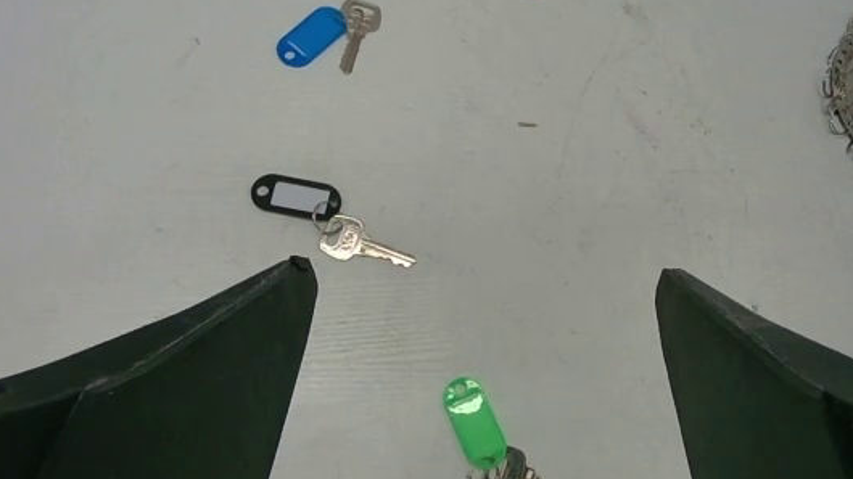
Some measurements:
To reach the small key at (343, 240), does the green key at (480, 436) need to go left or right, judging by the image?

left

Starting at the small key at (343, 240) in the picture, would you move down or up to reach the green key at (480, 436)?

down

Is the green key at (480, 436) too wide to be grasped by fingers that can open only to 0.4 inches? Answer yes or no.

yes

